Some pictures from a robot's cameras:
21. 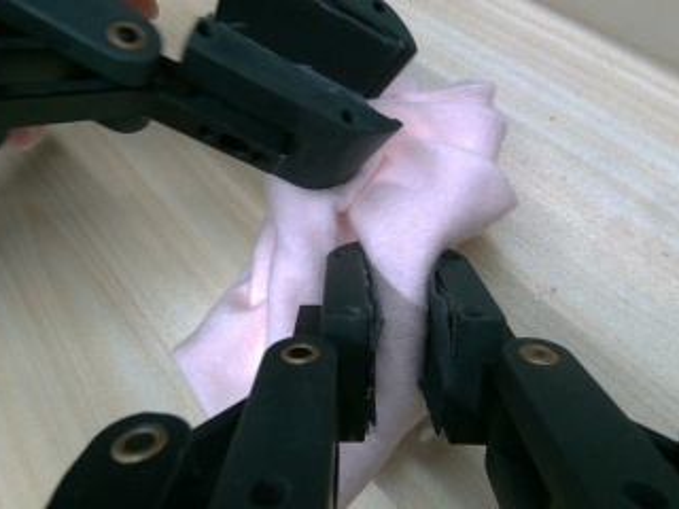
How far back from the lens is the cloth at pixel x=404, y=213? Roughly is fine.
9 cm

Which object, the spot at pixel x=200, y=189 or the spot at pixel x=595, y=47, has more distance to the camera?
the spot at pixel x=200, y=189

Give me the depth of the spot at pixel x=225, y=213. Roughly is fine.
15 cm

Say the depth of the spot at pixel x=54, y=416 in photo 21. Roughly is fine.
15 cm

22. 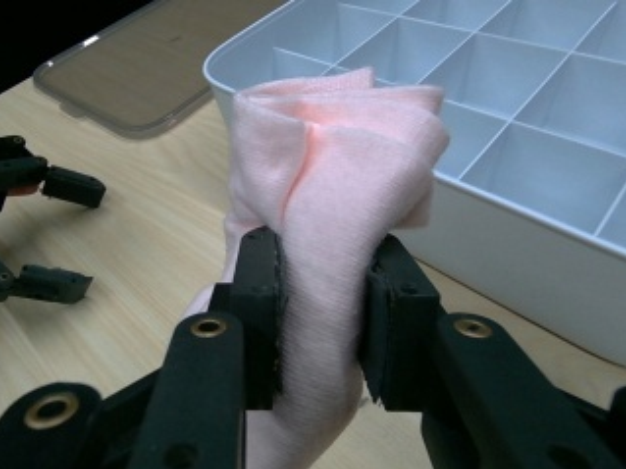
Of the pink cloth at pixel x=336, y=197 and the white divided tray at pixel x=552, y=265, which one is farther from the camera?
the white divided tray

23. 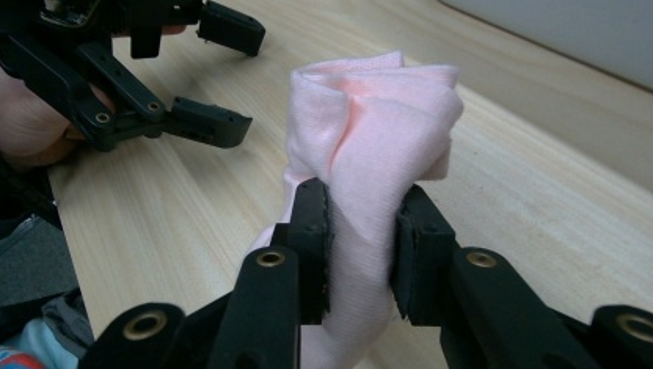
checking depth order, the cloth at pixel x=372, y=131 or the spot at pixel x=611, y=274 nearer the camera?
the cloth at pixel x=372, y=131

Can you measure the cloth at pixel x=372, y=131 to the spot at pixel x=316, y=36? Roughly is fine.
17 cm

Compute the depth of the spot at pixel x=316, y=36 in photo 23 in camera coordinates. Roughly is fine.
23 cm

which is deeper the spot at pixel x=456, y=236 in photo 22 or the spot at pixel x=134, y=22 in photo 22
the spot at pixel x=134, y=22 in photo 22

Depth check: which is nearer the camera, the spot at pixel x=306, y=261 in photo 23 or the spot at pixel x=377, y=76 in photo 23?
the spot at pixel x=306, y=261 in photo 23

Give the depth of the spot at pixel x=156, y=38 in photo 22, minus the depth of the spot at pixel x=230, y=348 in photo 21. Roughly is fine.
38 cm

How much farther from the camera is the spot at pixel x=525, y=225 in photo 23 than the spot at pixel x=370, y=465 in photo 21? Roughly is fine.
5 cm

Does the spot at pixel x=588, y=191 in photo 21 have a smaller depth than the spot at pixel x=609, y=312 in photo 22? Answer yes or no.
yes

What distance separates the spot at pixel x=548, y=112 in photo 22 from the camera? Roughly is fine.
30 cm

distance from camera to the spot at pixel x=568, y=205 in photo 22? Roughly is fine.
25 cm

